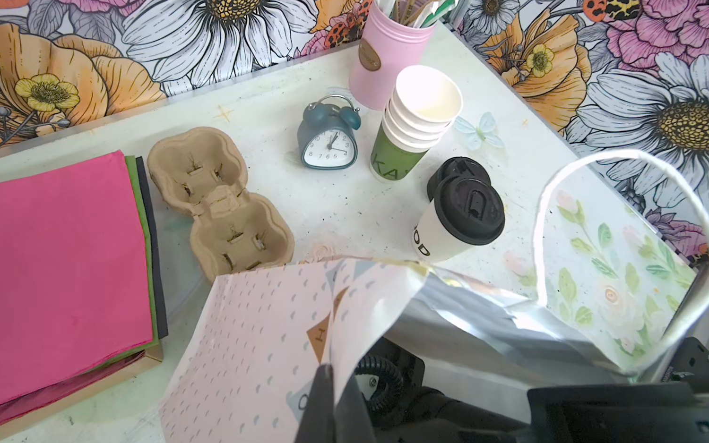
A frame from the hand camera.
Prompt: Depth to the takeout coffee @ [458, 224], please. In millimetres, please.
Response: About 377mm

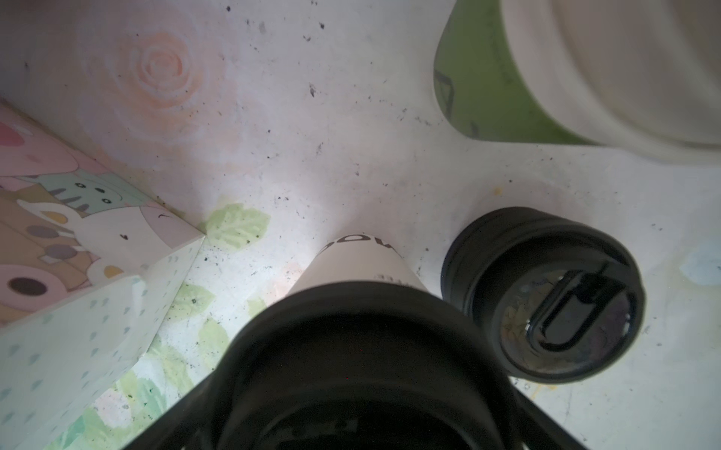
Prompt: Depth to the green bottom cup @ [585, 78], please. In millimetres, please.
Response: About 45mm

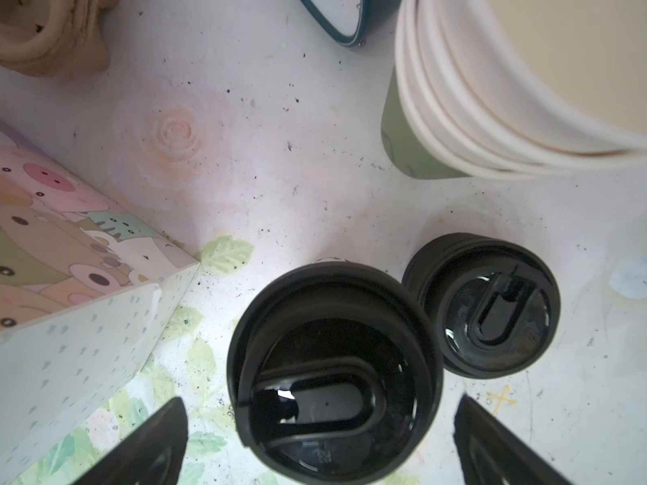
Prompt: Depth to pixel [593, 386], please. In millimetres, please.
Response: About 220mm

